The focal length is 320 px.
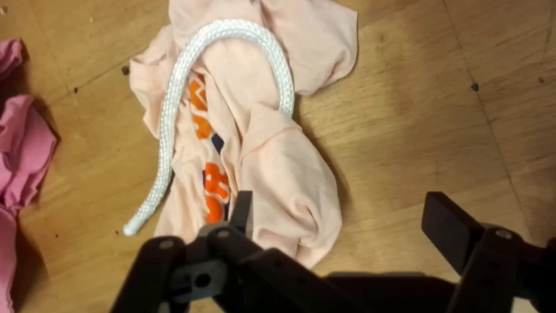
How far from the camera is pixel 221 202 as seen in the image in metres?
0.271

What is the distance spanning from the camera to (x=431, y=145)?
26.0cm

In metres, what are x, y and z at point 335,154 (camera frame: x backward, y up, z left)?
(-0.283, 0.004, -0.050)

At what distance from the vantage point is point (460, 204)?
0.855 ft

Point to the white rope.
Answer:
[169, 126]

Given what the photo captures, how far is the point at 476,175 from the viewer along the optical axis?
0.834ft

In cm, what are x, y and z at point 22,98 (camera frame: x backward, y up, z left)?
(-34.6, 6.4, 27.8)

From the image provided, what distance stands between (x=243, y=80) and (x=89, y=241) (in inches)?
11.01

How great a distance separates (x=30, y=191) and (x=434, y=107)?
446 millimetres

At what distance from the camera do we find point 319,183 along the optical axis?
243 mm

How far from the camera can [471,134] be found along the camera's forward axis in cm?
25.1

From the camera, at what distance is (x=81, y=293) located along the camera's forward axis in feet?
1.297

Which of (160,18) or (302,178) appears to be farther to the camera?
(160,18)

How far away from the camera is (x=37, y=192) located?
391 mm

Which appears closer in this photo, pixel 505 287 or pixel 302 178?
pixel 505 287

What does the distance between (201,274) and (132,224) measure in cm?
27.0

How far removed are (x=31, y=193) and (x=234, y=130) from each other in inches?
11.52

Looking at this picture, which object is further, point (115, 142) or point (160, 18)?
point (115, 142)
